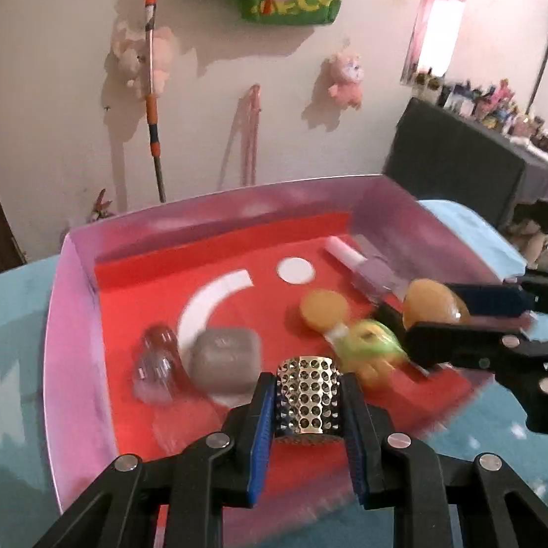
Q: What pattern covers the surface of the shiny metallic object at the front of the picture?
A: Rows of round dots
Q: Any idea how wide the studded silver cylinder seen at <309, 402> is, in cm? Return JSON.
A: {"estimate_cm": 2.3}
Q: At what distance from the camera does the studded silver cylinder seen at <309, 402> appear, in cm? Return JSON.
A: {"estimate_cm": 10.2}
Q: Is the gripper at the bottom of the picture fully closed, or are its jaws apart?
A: Its jaws are apart, holding an object between them.
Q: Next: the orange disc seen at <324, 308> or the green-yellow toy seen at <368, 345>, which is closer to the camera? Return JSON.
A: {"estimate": "green-yellow toy"}
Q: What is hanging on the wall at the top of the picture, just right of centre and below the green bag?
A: A pink plush toy
